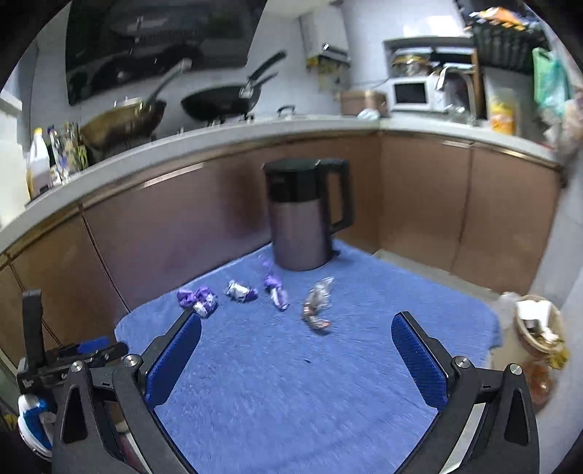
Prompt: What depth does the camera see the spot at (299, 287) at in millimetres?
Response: 469 mm.

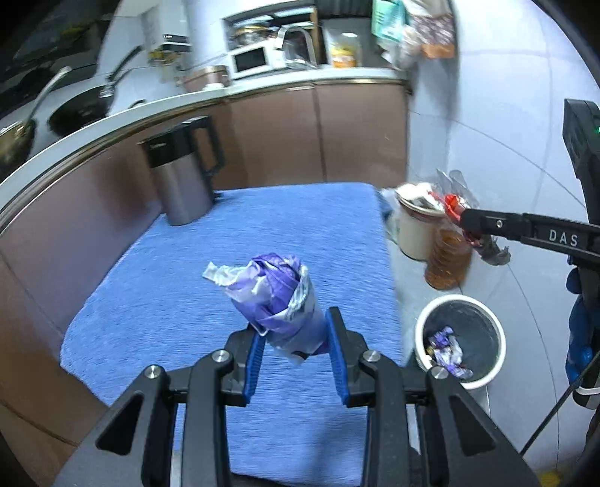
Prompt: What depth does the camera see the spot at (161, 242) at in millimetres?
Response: 481 mm.

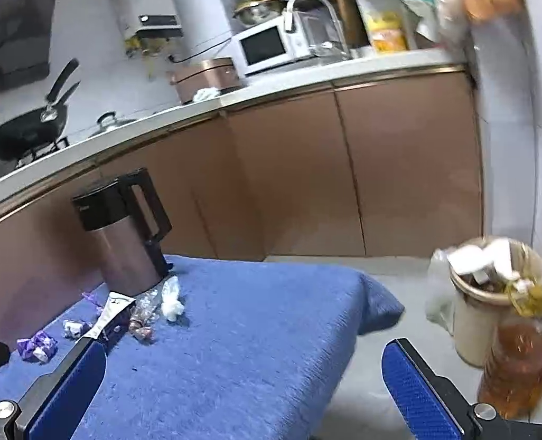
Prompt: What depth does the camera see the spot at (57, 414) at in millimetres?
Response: 64 mm.

